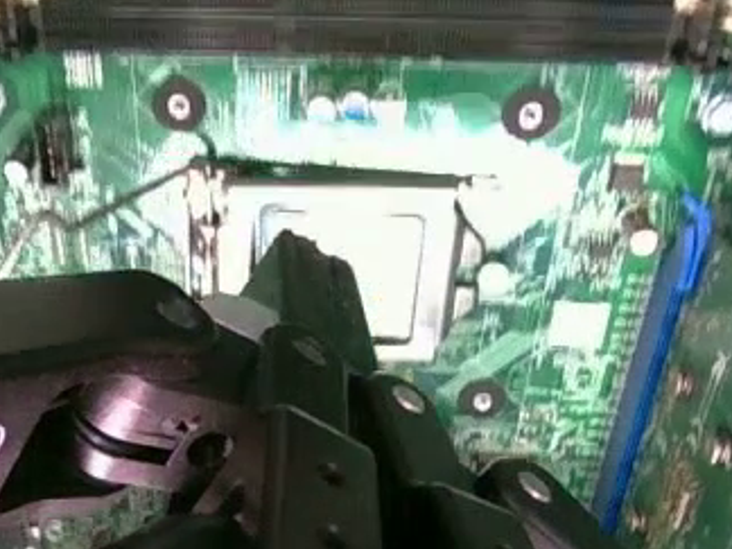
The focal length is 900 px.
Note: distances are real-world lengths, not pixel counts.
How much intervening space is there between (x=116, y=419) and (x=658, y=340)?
145 millimetres

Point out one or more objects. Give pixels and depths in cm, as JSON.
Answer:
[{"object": "cpu", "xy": [391, 260], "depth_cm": 20.9}]

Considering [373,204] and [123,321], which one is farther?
[373,204]

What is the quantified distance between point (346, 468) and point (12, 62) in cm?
13.8

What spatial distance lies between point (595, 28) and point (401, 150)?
0.148 ft

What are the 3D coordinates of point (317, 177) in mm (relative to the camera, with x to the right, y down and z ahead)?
(-11, -21, 204)

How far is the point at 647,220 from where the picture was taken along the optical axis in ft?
0.679

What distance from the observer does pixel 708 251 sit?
199mm

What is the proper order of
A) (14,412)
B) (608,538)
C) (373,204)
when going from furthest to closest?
(373,204) → (608,538) → (14,412)

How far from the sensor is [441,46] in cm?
18.8

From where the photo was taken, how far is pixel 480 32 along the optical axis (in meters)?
0.187

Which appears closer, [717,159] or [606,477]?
[717,159]

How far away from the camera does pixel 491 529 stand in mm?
99

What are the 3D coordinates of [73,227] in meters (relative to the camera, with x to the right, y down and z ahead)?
(-0.070, -0.012, 0.209)

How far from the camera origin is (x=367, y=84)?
19.6 cm

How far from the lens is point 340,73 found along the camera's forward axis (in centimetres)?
19.4

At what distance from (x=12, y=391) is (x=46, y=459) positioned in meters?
0.019

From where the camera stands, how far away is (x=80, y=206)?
20.7 centimetres
